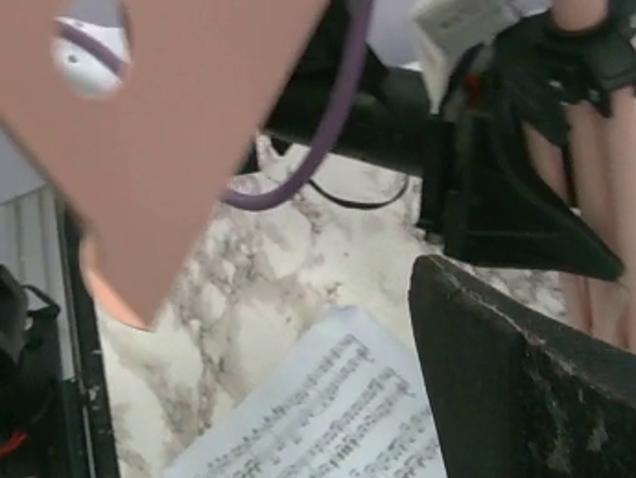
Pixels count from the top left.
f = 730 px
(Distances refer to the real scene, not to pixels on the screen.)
How far are pixel (x=546, y=246) and pixel (x=351, y=340) from each other?
Answer:
23.0 cm.
need distance pixel (x=343, y=340) to pixel (x=17, y=15)
Answer:
49.6 cm.
How far from the camera would you say pixel (x=227, y=52) is?
Answer:
15.6 cm.
Need depth of pixel (x=546, y=246) from the camera.
Answer:
38.2 cm.
Pixel (x=351, y=340) — depth?
Answer:
58.0 cm.
